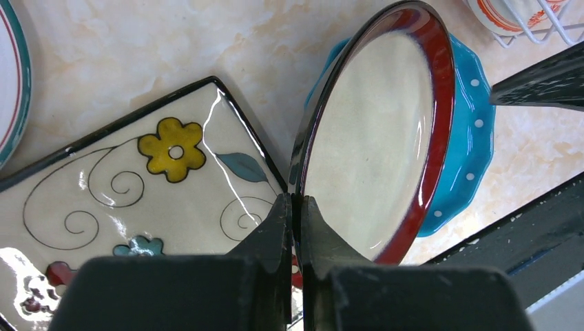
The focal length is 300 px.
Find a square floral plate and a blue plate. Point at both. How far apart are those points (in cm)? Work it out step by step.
Square floral plate: pixel (164, 185), depth ≈ 22.6 cm
Blue plate: pixel (469, 154), depth ≈ 29.9 cm
Gap across the image ≈ 27.6 cm
Depth gap = 29.9 - 22.6 = 7.3 cm
Distance = √(gap across the image² + depth gap²) = √(27.6² + 7.3²) = 28.5 cm
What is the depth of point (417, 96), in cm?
21.7
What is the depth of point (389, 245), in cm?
23.8
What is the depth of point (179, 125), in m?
0.218
